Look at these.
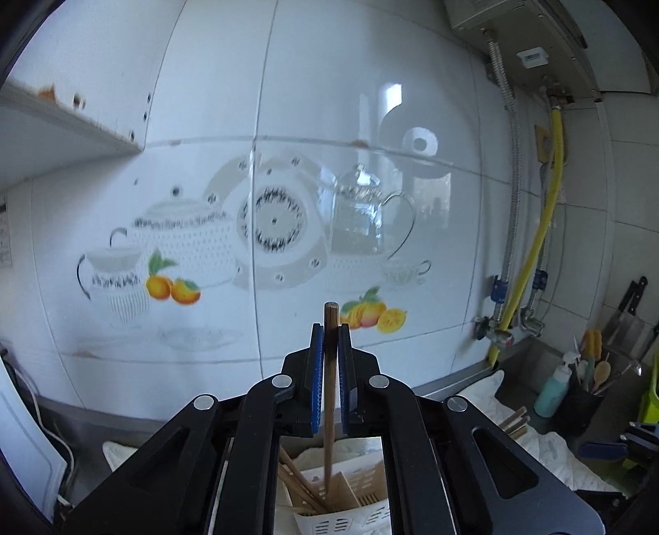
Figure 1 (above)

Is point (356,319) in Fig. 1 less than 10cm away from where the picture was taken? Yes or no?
no

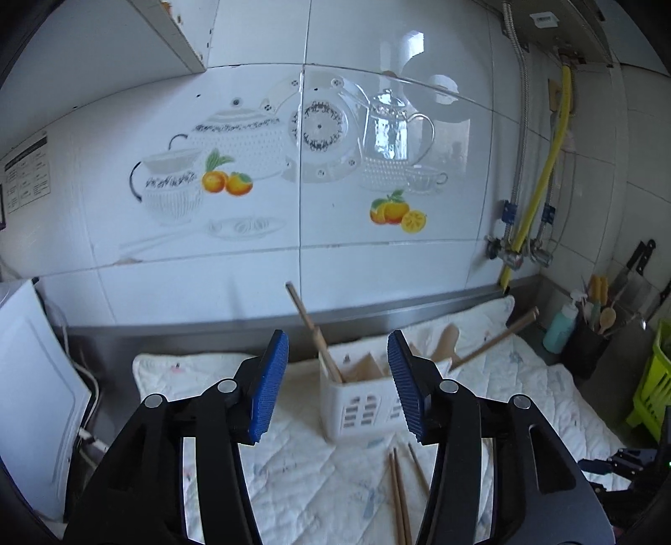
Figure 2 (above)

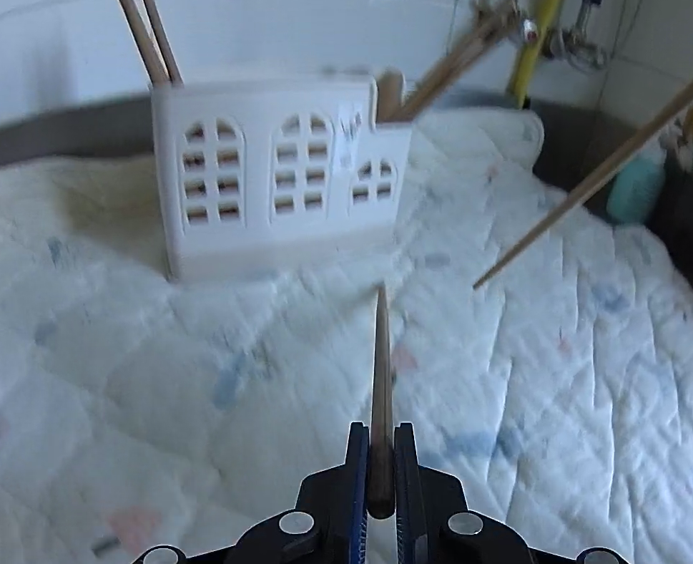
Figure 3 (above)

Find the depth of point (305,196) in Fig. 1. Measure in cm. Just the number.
26.3

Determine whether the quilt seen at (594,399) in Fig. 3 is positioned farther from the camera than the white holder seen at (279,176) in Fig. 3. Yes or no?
no

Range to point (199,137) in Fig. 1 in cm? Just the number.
21.1

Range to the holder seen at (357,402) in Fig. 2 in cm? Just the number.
26.2

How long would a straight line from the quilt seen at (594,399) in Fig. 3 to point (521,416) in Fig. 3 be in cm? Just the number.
6.1

